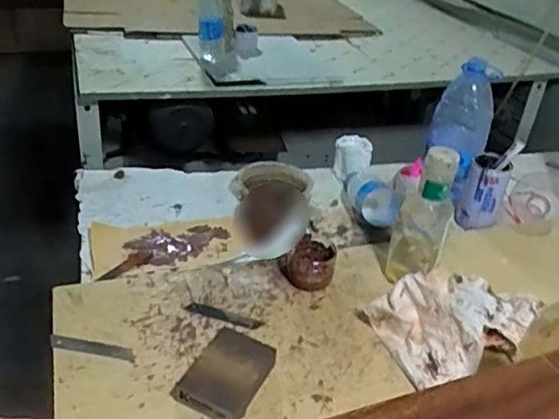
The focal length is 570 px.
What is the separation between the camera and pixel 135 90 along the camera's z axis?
1.284m

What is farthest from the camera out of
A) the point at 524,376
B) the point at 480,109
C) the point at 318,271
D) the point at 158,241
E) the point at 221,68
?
the point at 221,68

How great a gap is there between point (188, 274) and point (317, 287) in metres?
0.174

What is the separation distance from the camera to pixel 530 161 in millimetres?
1189

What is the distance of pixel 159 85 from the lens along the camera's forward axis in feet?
4.267

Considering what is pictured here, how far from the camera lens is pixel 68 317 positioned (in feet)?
2.238

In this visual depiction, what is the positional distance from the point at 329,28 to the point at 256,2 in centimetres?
24.9

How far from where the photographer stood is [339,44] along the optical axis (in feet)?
5.685

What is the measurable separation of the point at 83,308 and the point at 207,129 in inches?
31.25

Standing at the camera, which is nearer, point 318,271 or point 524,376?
point 524,376

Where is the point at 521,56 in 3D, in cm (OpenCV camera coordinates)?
(75.1, -47.5, 177.0)

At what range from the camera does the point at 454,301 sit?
2.271 feet

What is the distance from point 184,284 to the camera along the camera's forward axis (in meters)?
0.758

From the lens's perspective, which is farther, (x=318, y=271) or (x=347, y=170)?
(x=347, y=170)

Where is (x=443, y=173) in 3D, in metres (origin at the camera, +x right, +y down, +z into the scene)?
(0.202, -0.044, 0.704)

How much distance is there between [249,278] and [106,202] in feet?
0.970

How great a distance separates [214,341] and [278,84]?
85.9 cm

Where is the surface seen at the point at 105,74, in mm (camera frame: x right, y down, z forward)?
(-397, -307, 1302)

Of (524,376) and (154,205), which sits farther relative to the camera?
(154,205)

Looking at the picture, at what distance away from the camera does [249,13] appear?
179.0cm

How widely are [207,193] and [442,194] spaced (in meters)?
0.403

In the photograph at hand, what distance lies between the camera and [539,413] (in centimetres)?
31.1

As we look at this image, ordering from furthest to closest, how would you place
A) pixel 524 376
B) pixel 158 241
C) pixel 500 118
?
pixel 500 118
pixel 158 241
pixel 524 376
